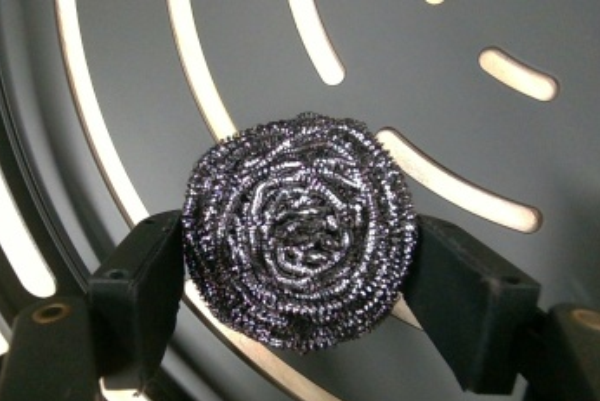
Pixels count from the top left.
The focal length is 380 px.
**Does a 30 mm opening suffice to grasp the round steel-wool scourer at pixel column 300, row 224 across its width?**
nope

